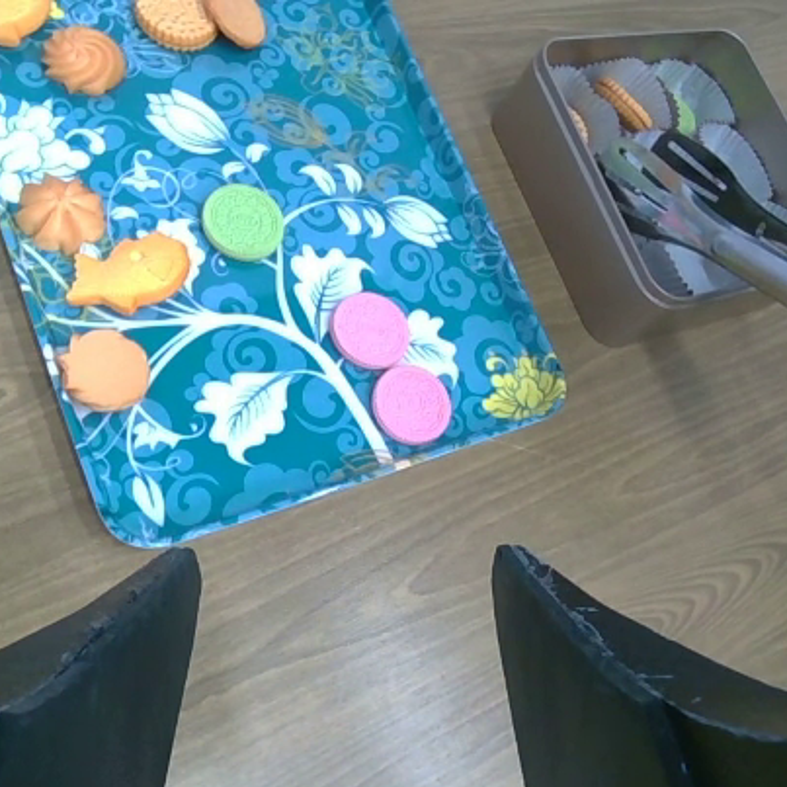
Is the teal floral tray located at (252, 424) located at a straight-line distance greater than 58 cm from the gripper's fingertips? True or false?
False.
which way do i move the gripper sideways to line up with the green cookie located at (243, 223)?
Left.
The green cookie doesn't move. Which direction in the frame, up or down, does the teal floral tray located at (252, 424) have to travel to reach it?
Up.
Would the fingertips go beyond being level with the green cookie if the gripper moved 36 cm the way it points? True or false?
True.
